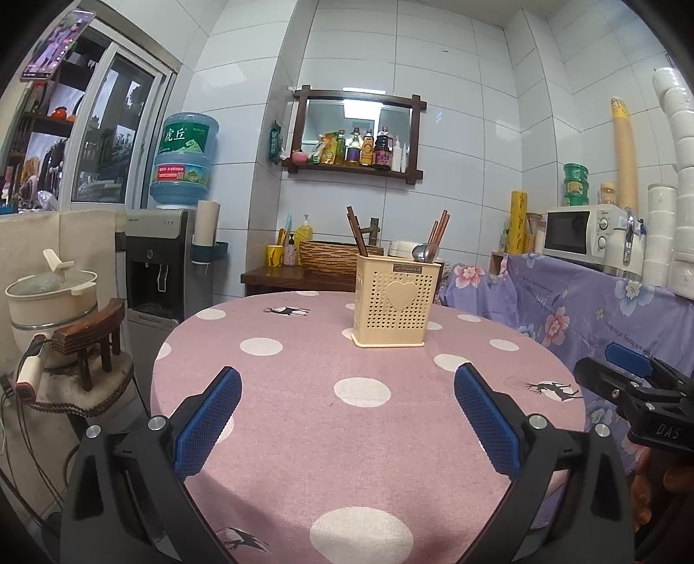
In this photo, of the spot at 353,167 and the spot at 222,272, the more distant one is the spot at 353,167.
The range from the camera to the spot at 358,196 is 1411 millimeters.
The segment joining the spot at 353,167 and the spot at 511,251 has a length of 965 millimeters.
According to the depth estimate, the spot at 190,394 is 252 millimeters from the camera.
